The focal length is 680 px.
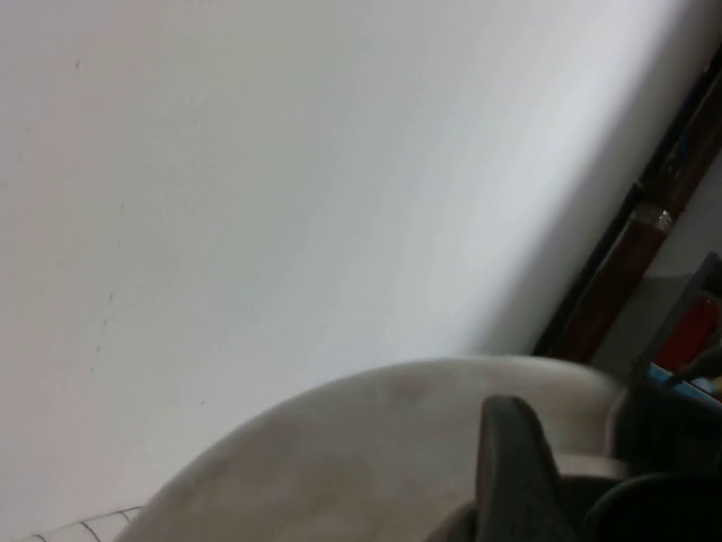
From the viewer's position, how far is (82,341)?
461mm

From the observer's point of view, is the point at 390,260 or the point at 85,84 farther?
the point at 390,260

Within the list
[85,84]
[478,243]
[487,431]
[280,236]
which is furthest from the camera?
[478,243]

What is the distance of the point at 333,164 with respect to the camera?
56.5 centimetres

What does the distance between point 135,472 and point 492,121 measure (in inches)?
19.94

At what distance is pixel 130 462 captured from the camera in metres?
0.582

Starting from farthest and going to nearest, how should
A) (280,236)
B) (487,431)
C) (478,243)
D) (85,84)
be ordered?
(478,243)
(280,236)
(85,84)
(487,431)

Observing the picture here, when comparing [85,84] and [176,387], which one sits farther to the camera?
[176,387]

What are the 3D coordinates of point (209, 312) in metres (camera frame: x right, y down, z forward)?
(-0.118, 0.026, 0.545)

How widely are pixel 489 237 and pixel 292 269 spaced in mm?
404

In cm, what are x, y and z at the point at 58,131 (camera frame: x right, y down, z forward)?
(-15.5, -7.7, 35.7)

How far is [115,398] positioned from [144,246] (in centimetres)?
13.7

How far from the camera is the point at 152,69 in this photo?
383mm

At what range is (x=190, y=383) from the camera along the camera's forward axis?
58.1 cm

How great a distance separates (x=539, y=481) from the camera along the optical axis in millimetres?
84

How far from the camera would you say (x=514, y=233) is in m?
0.997

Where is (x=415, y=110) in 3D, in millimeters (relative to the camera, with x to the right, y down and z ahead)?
(53, -154, 617)

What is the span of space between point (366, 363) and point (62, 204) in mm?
519

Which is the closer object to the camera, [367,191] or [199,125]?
[199,125]

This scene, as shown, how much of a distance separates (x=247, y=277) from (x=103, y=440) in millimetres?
170

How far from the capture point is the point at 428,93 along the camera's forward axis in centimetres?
61.9

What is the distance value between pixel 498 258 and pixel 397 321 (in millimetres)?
233

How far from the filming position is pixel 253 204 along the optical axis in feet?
1.680
